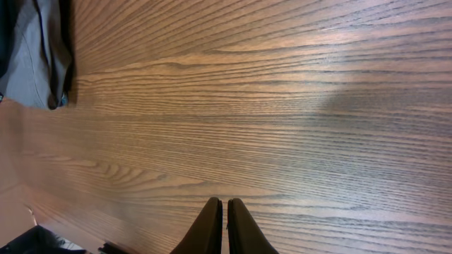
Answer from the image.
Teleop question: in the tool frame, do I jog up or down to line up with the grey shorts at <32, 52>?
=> up
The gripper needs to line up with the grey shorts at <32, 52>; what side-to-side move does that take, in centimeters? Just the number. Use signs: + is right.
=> -27.7
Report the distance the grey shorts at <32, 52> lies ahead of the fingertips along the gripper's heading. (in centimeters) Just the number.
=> 26.6
